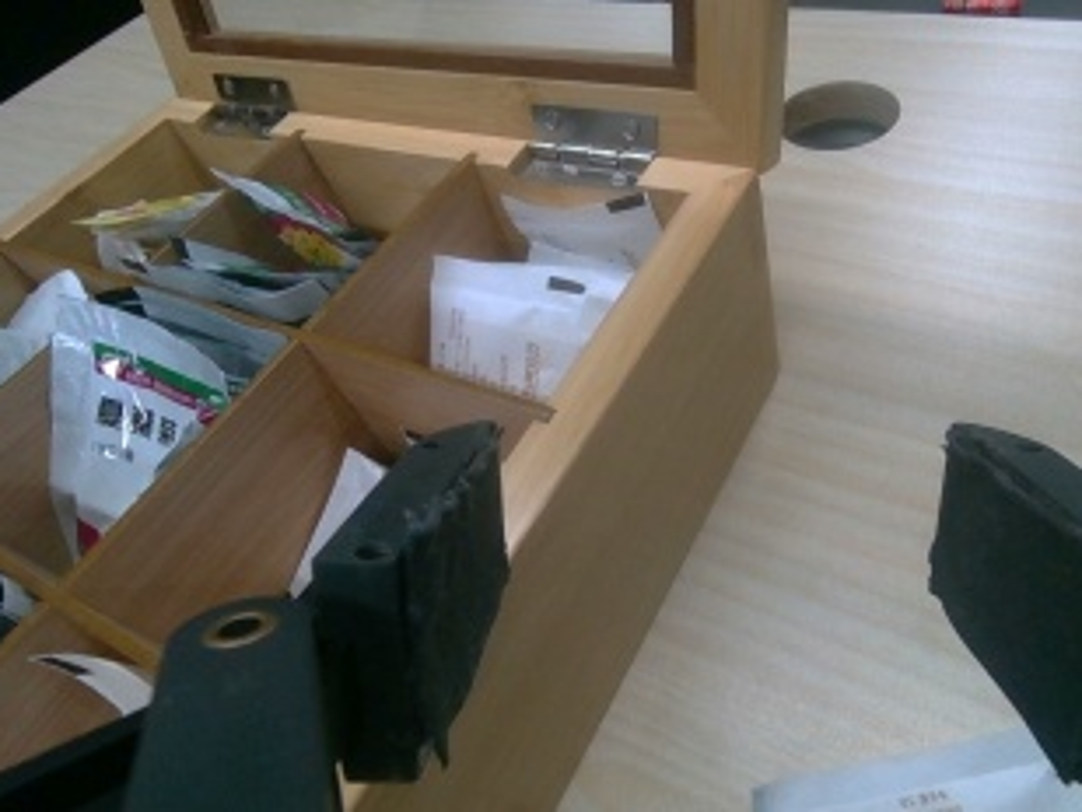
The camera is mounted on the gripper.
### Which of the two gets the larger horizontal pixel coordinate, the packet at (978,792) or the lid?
The packet.

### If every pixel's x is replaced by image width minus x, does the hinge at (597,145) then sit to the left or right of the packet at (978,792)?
Right.

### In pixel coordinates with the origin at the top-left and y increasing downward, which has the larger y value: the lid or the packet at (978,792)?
The packet.

